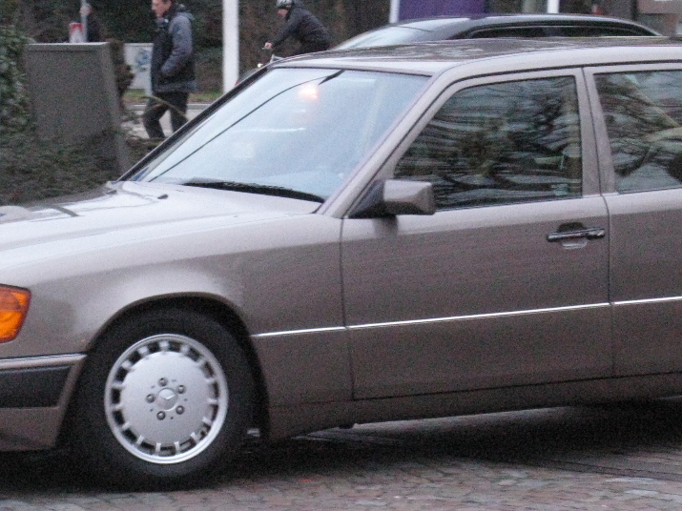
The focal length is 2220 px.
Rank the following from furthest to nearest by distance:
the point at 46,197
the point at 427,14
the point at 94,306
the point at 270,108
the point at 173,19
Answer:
the point at 173,19
the point at 427,14
the point at 46,197
the point at 270,108
the point at 94,306

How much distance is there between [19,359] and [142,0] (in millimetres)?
40237

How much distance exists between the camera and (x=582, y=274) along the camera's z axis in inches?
317

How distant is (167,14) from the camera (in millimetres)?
21292

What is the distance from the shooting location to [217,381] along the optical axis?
24.9 ft

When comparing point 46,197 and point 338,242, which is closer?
point 338,242

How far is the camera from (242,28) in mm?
44805

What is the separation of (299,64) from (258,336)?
1.65 metres

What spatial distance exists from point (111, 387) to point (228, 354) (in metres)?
0.42

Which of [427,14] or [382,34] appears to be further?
[427,14]

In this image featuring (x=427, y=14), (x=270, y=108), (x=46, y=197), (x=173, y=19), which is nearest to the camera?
(x=270, y=108)

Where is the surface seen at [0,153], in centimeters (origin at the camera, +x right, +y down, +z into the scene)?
(-203, -61, 1335)

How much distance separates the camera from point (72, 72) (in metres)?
15.1

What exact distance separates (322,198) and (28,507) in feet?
4.94

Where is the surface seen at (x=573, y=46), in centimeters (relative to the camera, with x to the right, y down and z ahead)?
(90, -81, 856)

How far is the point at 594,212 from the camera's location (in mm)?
8125

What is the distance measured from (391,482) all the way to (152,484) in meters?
0.88

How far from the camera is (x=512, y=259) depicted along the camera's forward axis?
7.96 meters

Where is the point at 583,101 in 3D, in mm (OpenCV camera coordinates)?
(906, -576, 8312)

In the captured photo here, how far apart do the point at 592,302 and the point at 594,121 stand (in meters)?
0.71

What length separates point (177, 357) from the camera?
296 inches

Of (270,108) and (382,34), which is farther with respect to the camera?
(382,34)

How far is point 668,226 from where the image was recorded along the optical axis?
823cm
